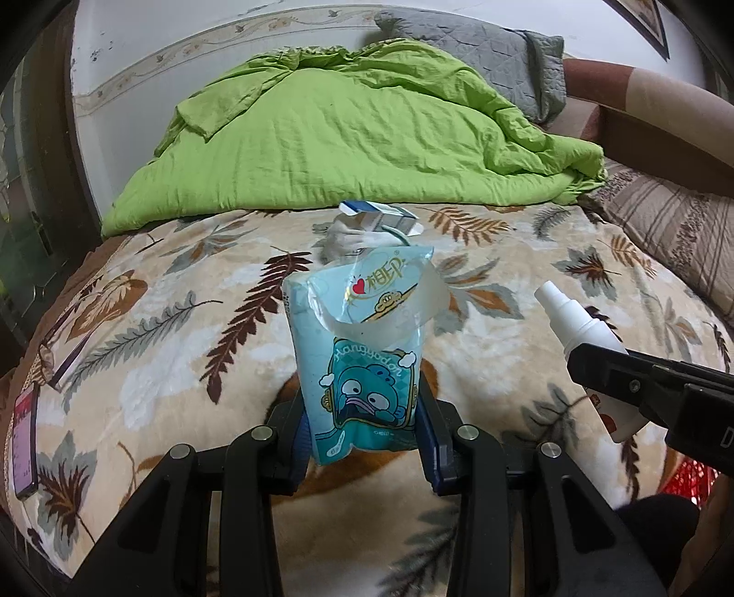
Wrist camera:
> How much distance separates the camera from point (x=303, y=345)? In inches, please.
The camera is 3.3in from point (x=303, y=345).
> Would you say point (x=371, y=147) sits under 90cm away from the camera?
Yes
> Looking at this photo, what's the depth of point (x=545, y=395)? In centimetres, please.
Depth: 18.2cm.
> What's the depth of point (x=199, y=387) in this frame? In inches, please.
Somewhere near 7.7in.
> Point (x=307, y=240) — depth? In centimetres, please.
It's about 39.6cm away.
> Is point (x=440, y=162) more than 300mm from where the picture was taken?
Yes
